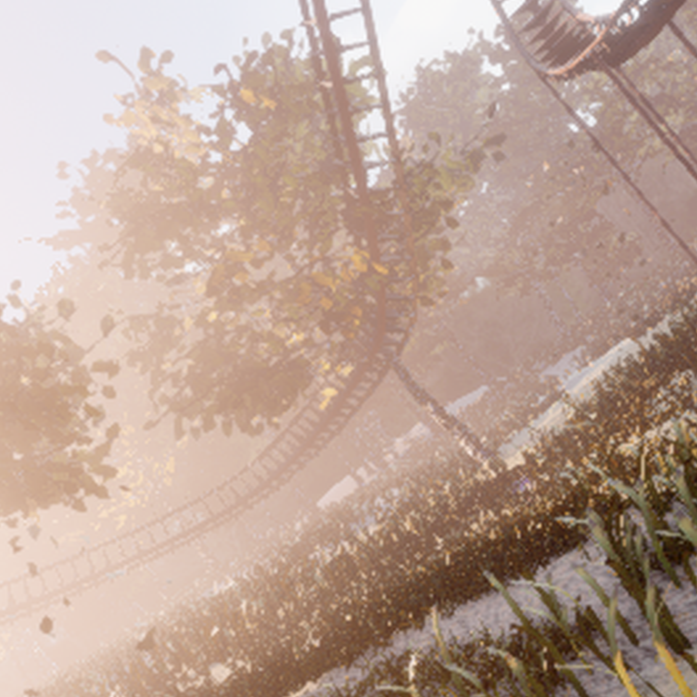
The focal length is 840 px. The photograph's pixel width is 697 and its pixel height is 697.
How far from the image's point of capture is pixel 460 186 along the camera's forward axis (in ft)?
125

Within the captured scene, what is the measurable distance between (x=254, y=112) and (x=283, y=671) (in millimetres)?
24687

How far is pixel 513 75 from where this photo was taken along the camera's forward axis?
265 ft

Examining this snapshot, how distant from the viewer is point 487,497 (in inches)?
1000

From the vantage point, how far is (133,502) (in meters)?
68.9

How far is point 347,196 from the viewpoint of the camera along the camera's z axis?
103 ft

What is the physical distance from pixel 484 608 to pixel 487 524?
36.3 feet

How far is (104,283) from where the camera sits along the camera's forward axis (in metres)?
68.1

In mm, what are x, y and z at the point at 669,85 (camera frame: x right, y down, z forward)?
(30254, -23655, 85383)

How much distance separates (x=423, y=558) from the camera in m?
20.3

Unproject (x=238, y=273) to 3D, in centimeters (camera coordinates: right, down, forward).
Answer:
(-373, -227, 2980)

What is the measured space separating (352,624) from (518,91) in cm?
7551

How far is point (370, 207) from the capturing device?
1158 inches

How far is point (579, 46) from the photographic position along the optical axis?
3221 cm

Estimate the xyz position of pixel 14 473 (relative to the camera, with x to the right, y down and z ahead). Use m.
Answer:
(-7.92, 3.10, 19.88)
